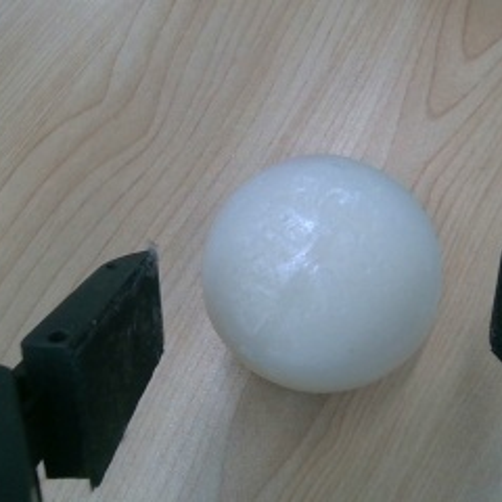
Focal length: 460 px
<question>Am I right that the white ball at (321, 272) is wider than 1 inch?</question>
<answer>Yep.</answer>
<question>What's the z-distance of the white ball at (321, 272) from the camera?</question>
<answer>4.5 inches.</answer>
